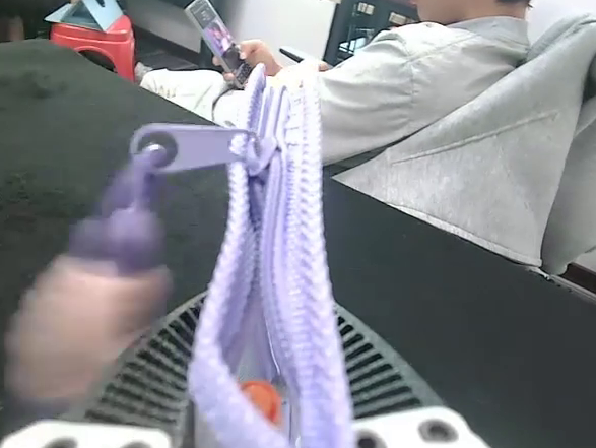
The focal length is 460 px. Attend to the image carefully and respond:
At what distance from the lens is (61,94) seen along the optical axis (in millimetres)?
526

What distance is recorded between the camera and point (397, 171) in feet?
1.94

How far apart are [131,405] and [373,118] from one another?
0.55 m

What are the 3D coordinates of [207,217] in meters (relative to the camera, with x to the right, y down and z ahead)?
(-0.080, -0.005, 0.406)

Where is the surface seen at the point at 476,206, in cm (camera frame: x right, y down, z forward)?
(21.4, -2.1, 55.6)

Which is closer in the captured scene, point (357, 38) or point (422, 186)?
point (422, 186)

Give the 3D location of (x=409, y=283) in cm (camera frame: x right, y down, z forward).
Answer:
(9.4, 5.0, 39.1)

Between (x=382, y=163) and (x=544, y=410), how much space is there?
35.8 cm

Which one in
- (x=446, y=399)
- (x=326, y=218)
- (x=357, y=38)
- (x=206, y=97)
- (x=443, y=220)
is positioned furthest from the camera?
(x=357, y=38)

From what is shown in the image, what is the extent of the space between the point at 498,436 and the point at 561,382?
0.08 metres

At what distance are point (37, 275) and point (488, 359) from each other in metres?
0.33

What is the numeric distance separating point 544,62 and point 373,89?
0.632 feet

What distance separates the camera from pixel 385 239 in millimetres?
431

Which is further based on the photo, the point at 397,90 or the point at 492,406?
the point at 397,90

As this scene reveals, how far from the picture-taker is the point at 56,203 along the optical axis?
38.4cm

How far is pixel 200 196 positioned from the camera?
1.405ft

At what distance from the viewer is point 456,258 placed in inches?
16.89

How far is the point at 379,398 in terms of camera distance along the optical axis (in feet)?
0.30

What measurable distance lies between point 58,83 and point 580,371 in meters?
0.60

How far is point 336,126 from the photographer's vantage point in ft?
2.02

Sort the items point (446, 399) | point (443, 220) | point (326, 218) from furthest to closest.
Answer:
point (443, 220)
point (326, 218)
point (446, 399)

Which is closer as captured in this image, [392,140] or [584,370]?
[584,370]

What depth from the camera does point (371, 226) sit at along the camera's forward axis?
44.4cm
